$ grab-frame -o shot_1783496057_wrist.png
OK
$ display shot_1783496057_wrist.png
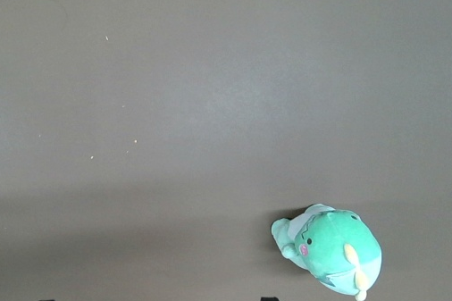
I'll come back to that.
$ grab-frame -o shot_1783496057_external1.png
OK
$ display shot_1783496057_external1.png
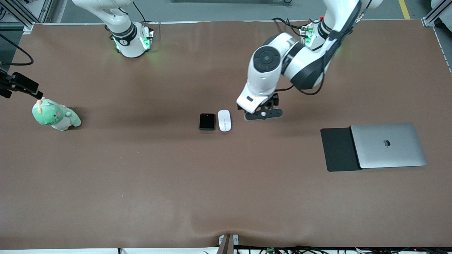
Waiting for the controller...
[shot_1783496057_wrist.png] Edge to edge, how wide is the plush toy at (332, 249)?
Just about 10.0 cm.
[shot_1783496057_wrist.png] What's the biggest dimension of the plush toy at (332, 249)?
It's about 14.6 cm long.
